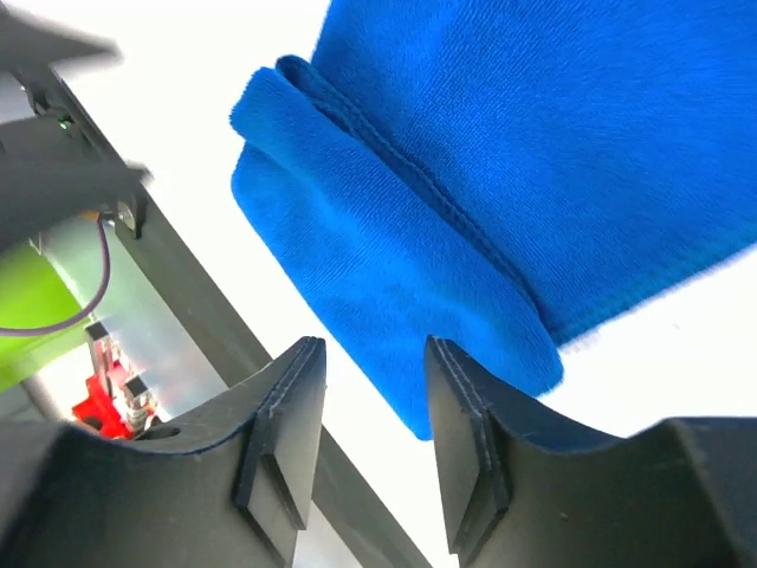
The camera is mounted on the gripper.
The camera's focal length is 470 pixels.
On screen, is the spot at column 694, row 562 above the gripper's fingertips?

no

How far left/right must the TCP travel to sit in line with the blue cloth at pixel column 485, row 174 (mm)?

right: 40 mm

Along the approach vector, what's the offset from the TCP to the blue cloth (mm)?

47 mm

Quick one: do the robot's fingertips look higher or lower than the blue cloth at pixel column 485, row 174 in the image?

lower

